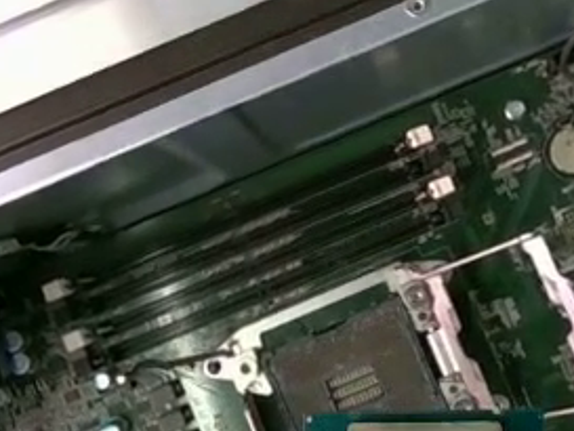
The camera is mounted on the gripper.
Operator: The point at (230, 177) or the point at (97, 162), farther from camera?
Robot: the point at (230, 177)
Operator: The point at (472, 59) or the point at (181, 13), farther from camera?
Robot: the point at (181, 13)
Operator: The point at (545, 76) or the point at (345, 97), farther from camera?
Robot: the point at (545, 76)
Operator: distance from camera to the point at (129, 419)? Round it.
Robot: 33 centimeters
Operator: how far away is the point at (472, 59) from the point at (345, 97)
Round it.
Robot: 5 centimeters
